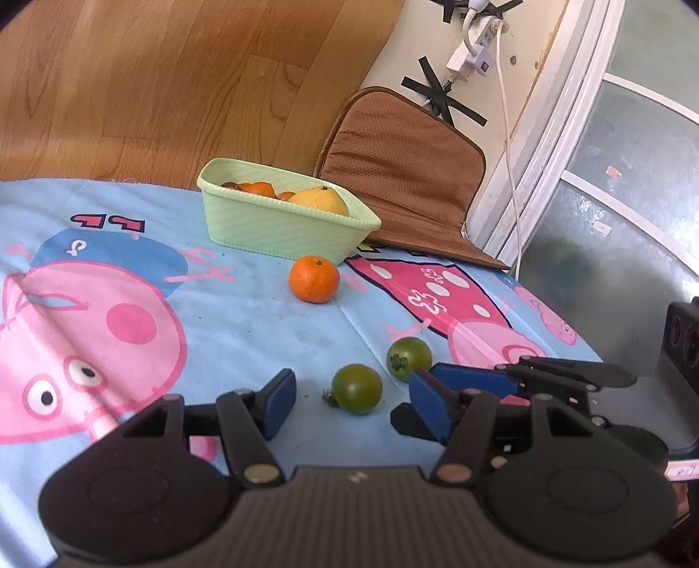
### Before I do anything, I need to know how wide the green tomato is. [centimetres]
2.7 cm

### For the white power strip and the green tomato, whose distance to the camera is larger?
the white power strip

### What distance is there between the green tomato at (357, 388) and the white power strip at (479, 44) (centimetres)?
59.9 cm

